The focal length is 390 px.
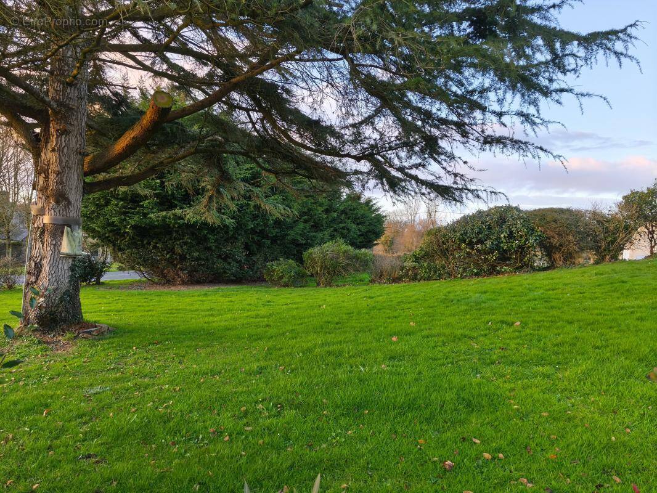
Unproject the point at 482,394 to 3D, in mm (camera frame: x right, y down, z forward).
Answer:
(1456, 1392, 3674)

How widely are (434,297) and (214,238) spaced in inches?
353

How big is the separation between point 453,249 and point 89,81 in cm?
1026

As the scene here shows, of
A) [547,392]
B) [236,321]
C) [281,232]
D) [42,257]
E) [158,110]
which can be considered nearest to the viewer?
[547,392]

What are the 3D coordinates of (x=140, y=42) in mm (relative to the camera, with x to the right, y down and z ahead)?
(-2490, -2694, 5152)

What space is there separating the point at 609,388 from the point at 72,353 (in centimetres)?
638

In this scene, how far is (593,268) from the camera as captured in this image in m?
9.91

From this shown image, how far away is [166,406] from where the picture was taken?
143 inches

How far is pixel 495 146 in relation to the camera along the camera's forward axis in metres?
4.48

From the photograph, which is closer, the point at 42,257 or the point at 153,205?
the point at 42,257

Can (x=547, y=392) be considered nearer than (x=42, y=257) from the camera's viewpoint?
Yes

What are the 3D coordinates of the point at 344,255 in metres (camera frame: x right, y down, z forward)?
(0.54, 0.31, 13.38)

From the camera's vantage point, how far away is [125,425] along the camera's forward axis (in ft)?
10.6

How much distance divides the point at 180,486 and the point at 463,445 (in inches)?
78.6

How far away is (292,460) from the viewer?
276cm

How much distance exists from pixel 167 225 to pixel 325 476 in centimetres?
1274

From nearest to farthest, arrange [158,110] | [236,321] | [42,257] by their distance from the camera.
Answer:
1. [158,110]
2. [42,257]
3. [236,321]

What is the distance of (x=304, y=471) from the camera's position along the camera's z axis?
2.64m

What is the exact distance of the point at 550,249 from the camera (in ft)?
37.4

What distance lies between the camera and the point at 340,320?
22.9ft

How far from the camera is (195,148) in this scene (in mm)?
6426

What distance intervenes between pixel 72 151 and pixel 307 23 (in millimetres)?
4554

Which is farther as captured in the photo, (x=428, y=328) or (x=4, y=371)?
(x=428, y=328)
